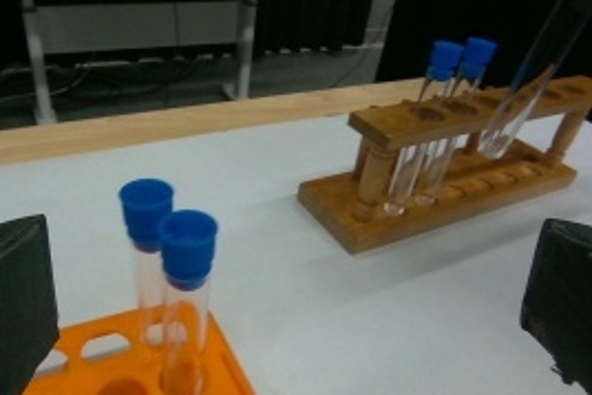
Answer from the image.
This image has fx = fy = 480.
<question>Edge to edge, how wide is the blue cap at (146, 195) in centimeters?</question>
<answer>1.2</answer>
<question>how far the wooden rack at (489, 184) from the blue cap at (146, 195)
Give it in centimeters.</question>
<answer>31.7</answer>
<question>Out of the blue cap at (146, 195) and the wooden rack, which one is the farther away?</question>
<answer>wooden rack</answer>
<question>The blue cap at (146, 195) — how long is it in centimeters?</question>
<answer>2.2</answer>
